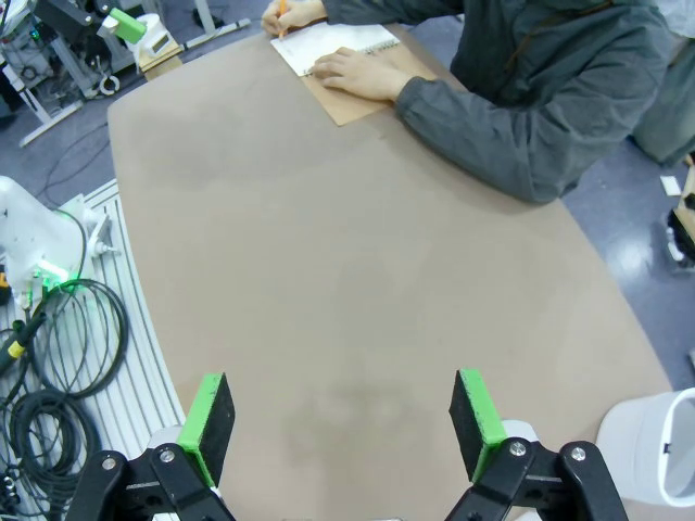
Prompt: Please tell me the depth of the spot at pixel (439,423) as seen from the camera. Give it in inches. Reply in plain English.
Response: 16.7 inches, roughly.

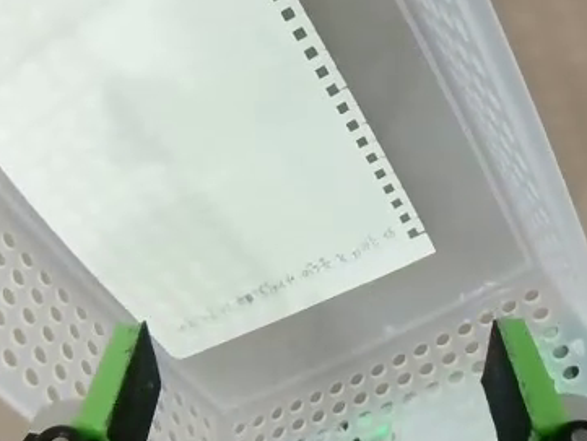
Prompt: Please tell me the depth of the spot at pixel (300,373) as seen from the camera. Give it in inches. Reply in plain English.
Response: 12.0 inches, roughly.

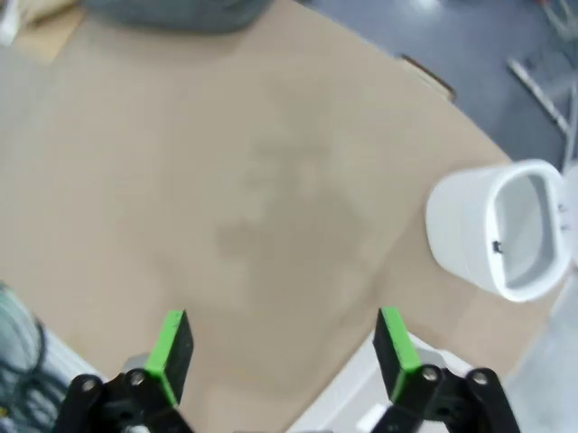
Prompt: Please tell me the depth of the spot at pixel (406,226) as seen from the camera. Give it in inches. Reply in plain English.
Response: 15.2 inches, roughly.

